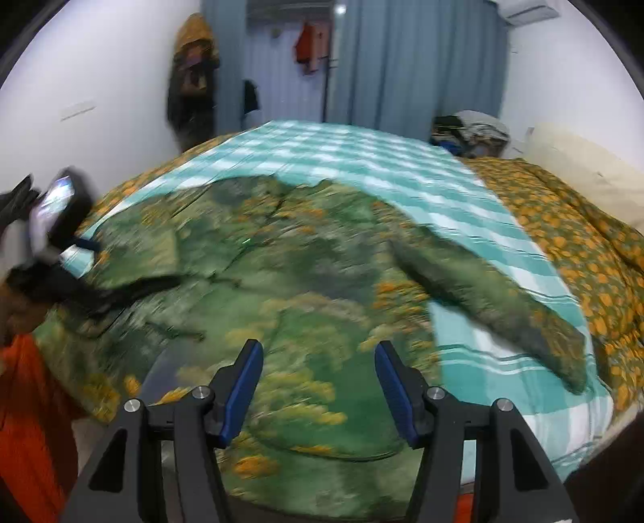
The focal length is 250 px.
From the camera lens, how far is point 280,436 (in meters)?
0.164

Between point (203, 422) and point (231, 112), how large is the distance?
2.792m

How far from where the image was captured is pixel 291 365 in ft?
0.702

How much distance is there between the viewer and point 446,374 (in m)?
0.231

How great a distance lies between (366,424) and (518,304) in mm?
302

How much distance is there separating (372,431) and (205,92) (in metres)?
2.569

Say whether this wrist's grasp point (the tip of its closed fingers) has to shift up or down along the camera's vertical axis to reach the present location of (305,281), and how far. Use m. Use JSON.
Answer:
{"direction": "up", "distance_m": 0.034}

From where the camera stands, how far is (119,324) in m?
0.217

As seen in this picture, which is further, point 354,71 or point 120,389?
point 354,71

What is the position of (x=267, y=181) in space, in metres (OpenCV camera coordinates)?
(-0.113, -0.220, 0.525)

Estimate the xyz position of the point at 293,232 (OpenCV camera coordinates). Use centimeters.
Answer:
(-3.8, -7.2, 38.3)

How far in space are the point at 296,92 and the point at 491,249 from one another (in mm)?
3717

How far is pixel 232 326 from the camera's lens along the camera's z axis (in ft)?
0.795

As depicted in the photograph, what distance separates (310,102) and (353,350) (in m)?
3.854

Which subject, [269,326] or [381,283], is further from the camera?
[381,283]

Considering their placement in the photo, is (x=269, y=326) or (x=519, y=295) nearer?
(x=269, y=326)

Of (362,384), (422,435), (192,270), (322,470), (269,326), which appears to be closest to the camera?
(422,435)

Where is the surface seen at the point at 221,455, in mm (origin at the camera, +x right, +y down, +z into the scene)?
(-71, 131, 140)

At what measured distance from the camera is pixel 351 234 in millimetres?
381

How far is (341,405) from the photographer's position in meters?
0.188

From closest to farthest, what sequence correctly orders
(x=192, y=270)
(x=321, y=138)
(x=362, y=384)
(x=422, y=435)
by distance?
(x=422, y=435)
(x=362, y=384)
(x=192, y=270)
(x=321, y=138)

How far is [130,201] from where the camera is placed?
0.512 meters

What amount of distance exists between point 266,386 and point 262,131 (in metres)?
1.355

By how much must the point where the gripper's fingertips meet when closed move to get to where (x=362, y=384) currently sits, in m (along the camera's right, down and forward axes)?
(0.039, 0.057, 0.075)

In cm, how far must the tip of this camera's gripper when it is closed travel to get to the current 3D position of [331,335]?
11.8

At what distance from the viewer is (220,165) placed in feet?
2.312

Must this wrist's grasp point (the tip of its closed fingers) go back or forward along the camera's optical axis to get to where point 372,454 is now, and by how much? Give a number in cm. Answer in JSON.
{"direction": "forward", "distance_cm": 2.7}
